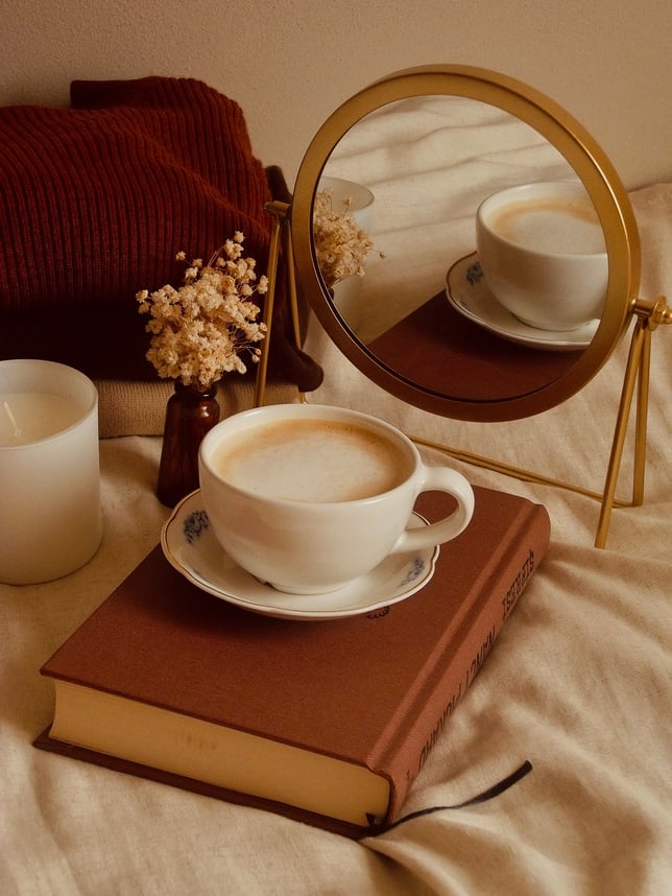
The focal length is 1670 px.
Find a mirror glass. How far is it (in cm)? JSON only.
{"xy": [430, 252], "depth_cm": 92.3}
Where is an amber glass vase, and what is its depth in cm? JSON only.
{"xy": [185, 440], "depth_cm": 94.3}
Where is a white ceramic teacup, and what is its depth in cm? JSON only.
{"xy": [318, 494], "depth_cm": 79.1}
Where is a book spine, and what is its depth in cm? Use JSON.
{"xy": [464, 653], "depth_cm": 81.0}
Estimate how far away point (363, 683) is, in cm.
77.9
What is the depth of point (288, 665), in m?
0.79
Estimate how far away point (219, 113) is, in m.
1.04
